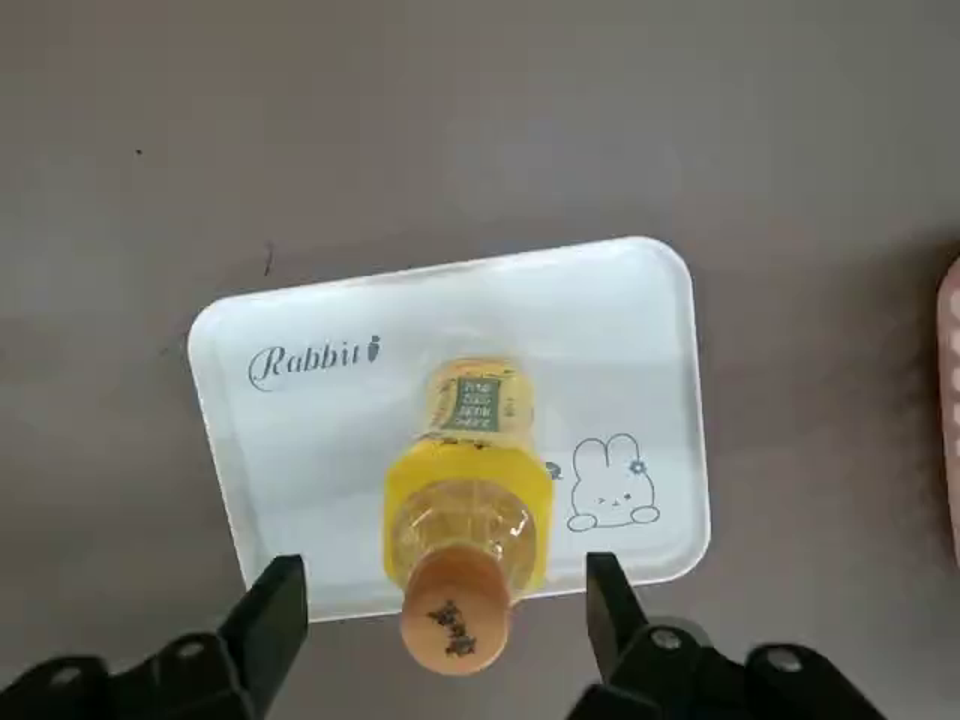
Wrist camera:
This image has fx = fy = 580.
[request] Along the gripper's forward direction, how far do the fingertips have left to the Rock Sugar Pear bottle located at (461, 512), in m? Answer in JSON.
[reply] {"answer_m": 0.025}
